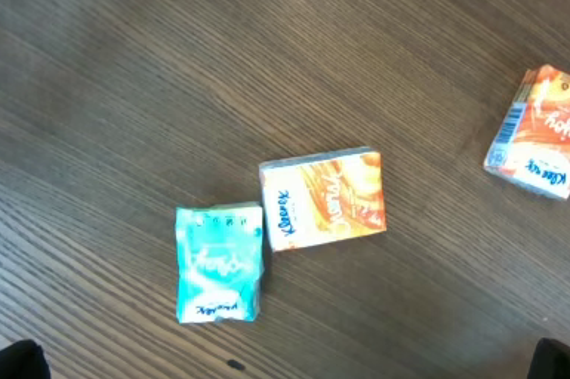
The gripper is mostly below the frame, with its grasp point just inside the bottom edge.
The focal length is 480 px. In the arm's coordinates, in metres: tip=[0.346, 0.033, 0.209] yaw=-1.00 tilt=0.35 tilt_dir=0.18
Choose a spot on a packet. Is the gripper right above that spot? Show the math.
Packet: at (221, 230)
Going straight down, the gripper lands at: (243, 211)
Gap right in the picture ≈ -0.013 m
Gap up in the picture ≈ -0.011 m
Picture right, in the arm's axes = (cos(yaw), sin(yaw)) = (cos(-1.00), sin(-1.00)) = (0.540, -0.841)
Picture up, in the arm's axes = (-sin(yaw), cos(yaw)) = (0.841, 0.540)
Move = gap right * picture right + gap up * picture up = -0.013 * (0.540, -0.841) + (-0.011) * (0.841, 0.540) = (-0.016, 0.005) m
New position = tip + move = (0.346, 0.033) + (-0.016, 0.005) = (0.330, 0.038) m
Length of the move = sqrt((-0.016)^2 + 0.005^2) = 0.017 m
Lined up (within 0.02 m)? 0.017 < 0.02, so yes
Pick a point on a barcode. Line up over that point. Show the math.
Barcode: at (514, 116)
Going straight down, the gripper lands at: (243, 211)
Gap right in the picture ≈ 0.175 m
Gap up in the picture ≈ 0.058 m
Picture right, in the arm's axes = (cos(yaw), sin(yaw)) = (cos(-1.00), sin(-1.00)) = (0.540, -0.841)
Picture up, in the arm's axes = (-sin(yaw), cos(yaw)) = (0.841, 0.540)
Move = gap right * picture right + gap up * picture up = 0.175 * (0.540, -0.841) + 0.058 * (0.841, 0.540) = (0.143, -0.116) m
New position = tip + move = (0.346, 0.033) + (0.143, -0.116) = (0.489, -0.083) m
Length of the move = sqrt(0.143^2 + (-0.116)^2) = 0.184 m
Already lined up (within 0.02 m)? 0.184 >= 0.02, so no
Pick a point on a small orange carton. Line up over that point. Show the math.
Small orange carton: at (552, 123)
Going straight down, the gripper lands at: (243, 211)
Gap right in the picture ≈ 0.192 m
Gap up in the picture ≈ 0.054 m
Picture right, in the arm's axes = (cos(yaw), sin(yaw)) = (cos(-1.00), sin(-1.00)) = (0.540, -0.841)
Picture up, in the arm's axes = (-sin(yaw), cos(yaw)) = (0.841, 0.540)
Move = gap right * picture right + gap up * picture up = 0.192 * (0.540, -0.841) + 0.054 * (0.841, 0.540) = (0.149, -0.132) m
New position = tip + move = (0.346, 0.033) + (0.149, -0.132) = (0.495, -0.099) m
Length of the move = sqrt(0.149^2 + (-0.132)^2) = 0.199 m
Already lined up (within 0.02 m)? 0.199 >= 0.02, so no
